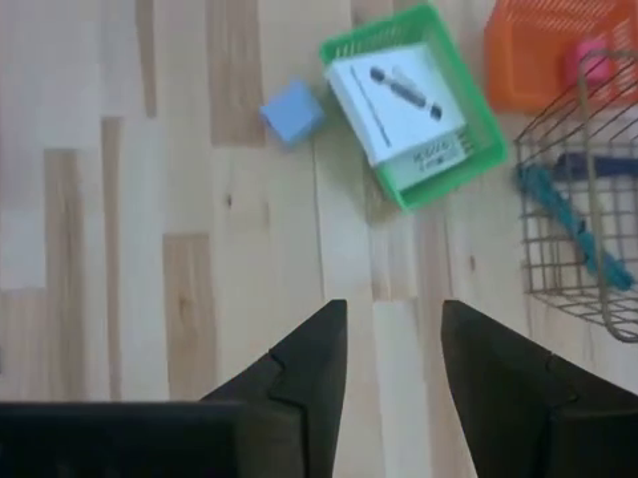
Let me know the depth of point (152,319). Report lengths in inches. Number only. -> 14.4
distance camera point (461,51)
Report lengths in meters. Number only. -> 0.427
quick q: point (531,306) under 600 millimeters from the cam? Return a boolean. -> True
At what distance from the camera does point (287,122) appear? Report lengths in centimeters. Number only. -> 36.9
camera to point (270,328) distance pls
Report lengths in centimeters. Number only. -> 37.7
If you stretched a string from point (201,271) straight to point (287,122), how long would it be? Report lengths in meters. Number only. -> 0.146
